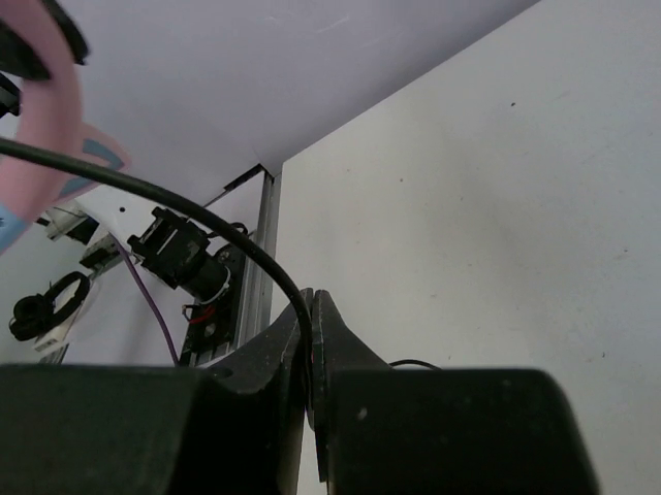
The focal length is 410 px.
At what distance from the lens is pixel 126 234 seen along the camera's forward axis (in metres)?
0.49

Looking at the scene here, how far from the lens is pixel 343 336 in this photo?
0.322 ft

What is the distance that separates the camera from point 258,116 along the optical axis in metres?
0.76

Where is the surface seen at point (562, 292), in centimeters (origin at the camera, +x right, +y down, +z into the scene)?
(18.2, 3.0, 31.5)

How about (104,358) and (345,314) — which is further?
(104,358)

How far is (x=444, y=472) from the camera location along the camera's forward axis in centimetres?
3.0

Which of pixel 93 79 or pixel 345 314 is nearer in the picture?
pixel 345 314

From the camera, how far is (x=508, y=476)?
0.03 meters

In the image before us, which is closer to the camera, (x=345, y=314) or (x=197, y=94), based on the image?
(x=345, y=314)

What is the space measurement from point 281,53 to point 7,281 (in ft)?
4.54

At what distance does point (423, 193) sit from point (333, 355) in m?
0.43

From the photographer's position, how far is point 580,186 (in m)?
0.37

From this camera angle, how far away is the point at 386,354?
374 millimetres

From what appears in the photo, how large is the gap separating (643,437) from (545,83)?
0.41 m

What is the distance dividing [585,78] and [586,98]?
39 millimetres

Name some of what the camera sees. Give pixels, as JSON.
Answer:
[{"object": "thin black cable", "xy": [155, 191]}]

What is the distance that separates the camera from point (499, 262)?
1.200 feet

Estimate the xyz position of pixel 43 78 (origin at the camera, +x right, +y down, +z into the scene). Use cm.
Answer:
(-10.5, -6.4, 14.6)
